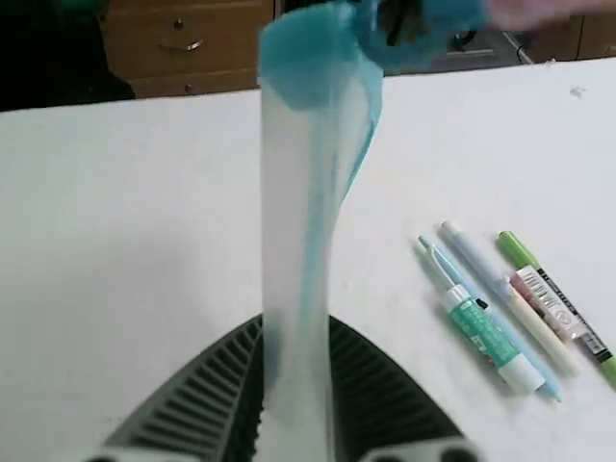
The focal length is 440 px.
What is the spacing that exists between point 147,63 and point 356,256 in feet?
3.80

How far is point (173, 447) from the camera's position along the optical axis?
0.08 metres

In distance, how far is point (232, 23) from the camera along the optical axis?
1.23 m

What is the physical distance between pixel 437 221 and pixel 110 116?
254 mm

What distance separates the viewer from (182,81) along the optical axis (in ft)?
4.34

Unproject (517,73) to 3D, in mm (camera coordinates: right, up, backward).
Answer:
(203, 141, -407)

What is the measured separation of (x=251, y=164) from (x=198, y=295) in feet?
0.35

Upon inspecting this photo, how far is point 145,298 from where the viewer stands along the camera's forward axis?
0.884 feet

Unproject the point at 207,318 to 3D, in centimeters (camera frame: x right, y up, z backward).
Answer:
(-5.5, -5.7, -26.8)

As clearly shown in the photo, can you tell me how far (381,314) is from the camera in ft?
0.93

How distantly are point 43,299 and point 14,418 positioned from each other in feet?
0.21

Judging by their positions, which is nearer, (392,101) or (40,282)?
(40,282)

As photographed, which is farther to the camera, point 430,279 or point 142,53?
point 142,53

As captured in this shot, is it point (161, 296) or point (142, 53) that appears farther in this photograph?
point (142, 53)

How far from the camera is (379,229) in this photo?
313 millimetres

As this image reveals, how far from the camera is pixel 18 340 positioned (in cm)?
24.9

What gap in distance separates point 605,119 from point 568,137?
0.170 ft

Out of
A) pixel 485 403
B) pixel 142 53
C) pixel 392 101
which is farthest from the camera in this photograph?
pixel 142 53

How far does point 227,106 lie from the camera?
0.34 meters

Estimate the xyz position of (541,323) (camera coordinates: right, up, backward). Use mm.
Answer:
(157, -63, -283)

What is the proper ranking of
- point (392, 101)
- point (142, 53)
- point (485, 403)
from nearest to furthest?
point (485, 403) → point (392, 101) → point (142, 53)

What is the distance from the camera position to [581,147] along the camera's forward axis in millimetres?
375

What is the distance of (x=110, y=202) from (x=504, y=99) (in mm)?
336
